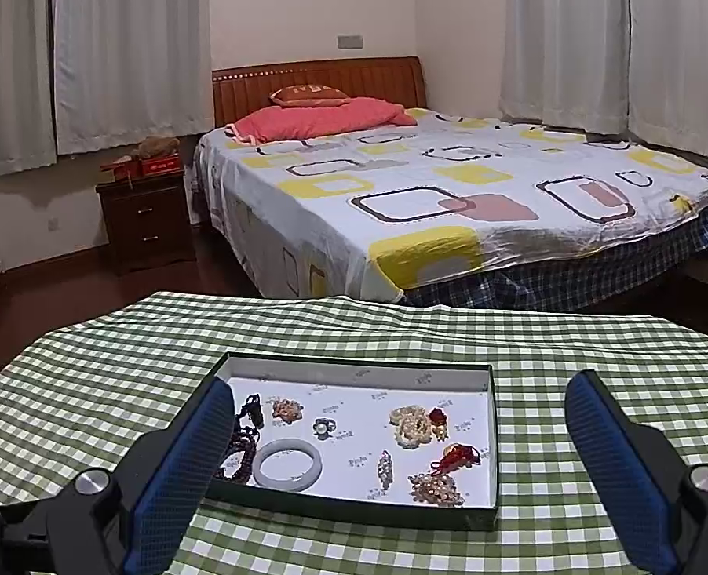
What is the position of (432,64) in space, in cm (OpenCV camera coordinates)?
(49.9, -145.6, 288.4)

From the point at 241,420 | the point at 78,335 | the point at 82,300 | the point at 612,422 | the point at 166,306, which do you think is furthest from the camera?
the point at 82,300

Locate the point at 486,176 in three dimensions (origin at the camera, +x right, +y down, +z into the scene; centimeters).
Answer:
(36.5, -30.5, 127.5)

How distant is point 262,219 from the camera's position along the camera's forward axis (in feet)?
4.44

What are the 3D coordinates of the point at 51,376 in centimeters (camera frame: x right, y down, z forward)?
(-46.3, 14.2, 62.1)

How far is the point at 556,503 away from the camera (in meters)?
0.38

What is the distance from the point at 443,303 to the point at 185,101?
215.1 centimetres

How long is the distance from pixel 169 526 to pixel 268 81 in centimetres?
285.6

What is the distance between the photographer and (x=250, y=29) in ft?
8.25

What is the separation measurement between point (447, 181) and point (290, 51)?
6.408ft

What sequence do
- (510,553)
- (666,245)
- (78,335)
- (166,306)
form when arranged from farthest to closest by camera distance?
(666,245)
(166,306)
(78,335)
(510,553)

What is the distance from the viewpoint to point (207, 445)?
10.2 centimetres

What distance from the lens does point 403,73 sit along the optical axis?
2.95 meters

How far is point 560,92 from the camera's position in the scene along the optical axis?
6.190ft

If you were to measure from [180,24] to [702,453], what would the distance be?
2.76 metres

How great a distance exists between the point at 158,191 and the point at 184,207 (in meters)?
0.16

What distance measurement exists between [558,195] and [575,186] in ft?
0.35

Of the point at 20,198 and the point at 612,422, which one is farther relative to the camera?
the point at 20,198

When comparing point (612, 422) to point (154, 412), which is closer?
point (612, 422)

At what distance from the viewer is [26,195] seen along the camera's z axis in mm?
2248

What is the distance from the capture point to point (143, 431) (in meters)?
0.52

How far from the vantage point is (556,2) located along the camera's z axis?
1.72 meters

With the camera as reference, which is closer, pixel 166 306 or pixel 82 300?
pixel 166 306
